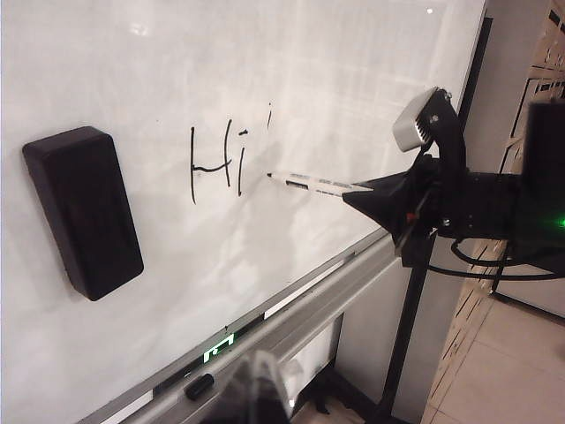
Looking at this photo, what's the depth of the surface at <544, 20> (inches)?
34.2
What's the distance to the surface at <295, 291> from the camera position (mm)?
640
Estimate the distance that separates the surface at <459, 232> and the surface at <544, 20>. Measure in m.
0.792
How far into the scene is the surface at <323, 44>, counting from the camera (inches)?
18.5
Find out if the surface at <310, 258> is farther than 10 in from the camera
yep
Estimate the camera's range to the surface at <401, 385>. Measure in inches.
59.2
